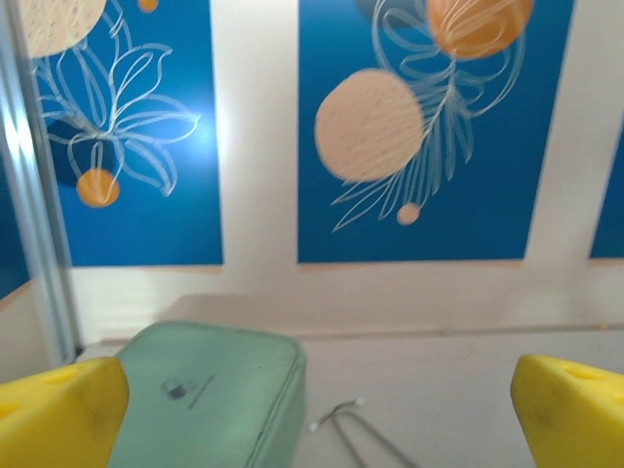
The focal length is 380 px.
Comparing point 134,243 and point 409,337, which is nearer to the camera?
point 134,243

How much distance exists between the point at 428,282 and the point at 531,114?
32.6 cm

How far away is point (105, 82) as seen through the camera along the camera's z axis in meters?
0.550

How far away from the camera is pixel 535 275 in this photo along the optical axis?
2.315 ft

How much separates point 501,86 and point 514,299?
0.385 metres

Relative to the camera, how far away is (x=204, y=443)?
349mm

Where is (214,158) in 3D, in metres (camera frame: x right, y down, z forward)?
(-0.152, -0.117, 0.596)

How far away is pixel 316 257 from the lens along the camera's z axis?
0.661 meters

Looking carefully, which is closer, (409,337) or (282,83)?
(282,83)

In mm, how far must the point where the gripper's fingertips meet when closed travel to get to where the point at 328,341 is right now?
584

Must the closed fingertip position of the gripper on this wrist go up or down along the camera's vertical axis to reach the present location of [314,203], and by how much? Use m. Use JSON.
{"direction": "up", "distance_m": 0.084}

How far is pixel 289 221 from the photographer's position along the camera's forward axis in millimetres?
637

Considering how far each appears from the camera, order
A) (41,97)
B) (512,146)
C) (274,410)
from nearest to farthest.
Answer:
(274,410), (41,97), (512,146)

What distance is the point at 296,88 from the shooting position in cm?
57.5

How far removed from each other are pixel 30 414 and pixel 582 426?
100 millimetres

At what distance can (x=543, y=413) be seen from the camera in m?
0.082

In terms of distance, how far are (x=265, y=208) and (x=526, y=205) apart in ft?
1.481

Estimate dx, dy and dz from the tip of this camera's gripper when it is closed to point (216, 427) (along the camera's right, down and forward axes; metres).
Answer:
(-0.094, 0.152, 0.273)

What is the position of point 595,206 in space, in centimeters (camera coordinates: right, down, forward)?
(50.2, -4.8, 67.4)

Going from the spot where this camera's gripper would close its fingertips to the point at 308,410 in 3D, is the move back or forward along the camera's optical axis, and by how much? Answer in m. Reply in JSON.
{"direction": "forward", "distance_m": 0.411}

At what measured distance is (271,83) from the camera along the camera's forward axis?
570 mm

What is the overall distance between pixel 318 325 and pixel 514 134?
18.37 inches

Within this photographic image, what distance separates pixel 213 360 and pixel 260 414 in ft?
0.355

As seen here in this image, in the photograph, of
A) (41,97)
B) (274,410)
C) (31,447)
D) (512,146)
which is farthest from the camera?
(512,146)

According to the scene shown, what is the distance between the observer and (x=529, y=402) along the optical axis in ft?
0.285

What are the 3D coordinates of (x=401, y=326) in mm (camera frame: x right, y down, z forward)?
(165, 173, 714)

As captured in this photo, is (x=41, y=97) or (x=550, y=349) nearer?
(x=41, y=97)
